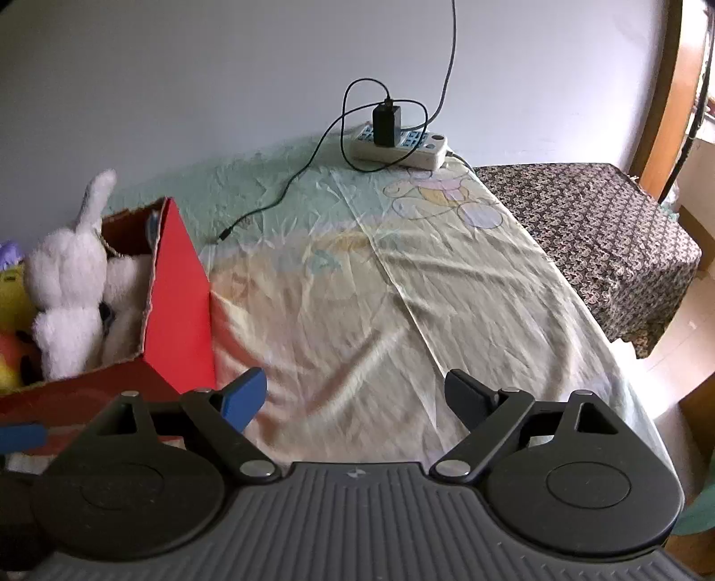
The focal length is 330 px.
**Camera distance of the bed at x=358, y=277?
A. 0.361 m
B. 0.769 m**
A.

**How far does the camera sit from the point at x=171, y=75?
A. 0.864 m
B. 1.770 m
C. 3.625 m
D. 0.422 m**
D.

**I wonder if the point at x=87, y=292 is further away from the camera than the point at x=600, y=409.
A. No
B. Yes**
B.

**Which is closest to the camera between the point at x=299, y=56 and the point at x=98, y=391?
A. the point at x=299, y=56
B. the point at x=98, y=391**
B.

